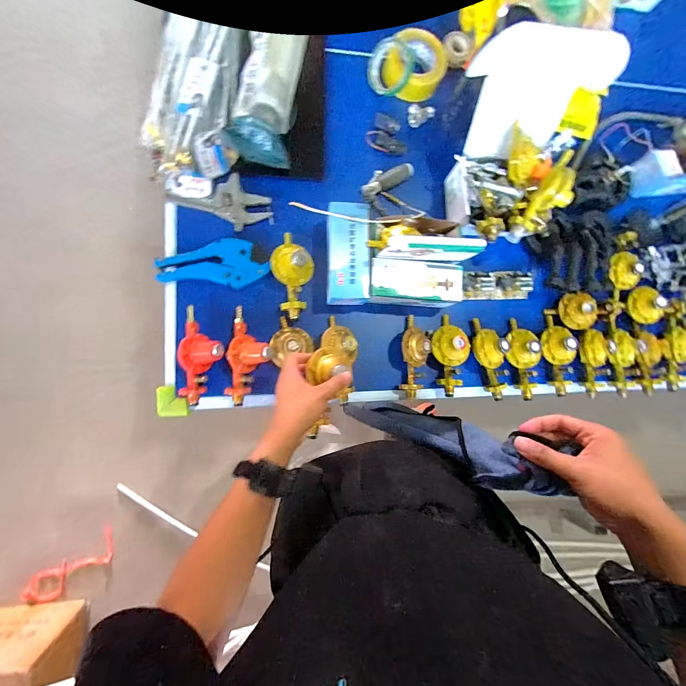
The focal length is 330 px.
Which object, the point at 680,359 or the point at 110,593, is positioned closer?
the point at 680,359

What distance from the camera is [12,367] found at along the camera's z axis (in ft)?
4.145

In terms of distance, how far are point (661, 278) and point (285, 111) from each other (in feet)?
3.059

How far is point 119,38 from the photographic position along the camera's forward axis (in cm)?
124.9

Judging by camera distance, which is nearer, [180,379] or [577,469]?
[577,469]

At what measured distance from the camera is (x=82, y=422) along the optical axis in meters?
1.387

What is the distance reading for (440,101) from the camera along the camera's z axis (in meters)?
0.720

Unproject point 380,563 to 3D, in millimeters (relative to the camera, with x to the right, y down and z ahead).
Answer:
(41, 241, 358)

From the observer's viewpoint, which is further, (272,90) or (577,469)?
(272,90)

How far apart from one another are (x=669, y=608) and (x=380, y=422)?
1.697 feet

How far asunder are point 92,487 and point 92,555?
0.266 metres

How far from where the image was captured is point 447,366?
2.249 feet

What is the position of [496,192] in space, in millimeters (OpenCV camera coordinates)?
(296, -289, 629)

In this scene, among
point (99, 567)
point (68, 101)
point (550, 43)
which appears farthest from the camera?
point (99, 567)

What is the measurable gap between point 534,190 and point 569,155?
0.085 metres

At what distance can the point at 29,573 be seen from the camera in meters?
1.195

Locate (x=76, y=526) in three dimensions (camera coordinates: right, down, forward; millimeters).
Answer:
(-1046, 721, 1283)

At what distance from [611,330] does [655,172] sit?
0.371 meters

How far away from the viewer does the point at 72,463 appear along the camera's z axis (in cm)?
130.1

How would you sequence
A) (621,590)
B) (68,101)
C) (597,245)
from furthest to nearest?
(68,101) → (597,245) → (621,590)

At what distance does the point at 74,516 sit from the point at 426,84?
184.1cm

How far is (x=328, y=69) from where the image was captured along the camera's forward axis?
2.322ft

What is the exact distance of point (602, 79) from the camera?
0.597 meters
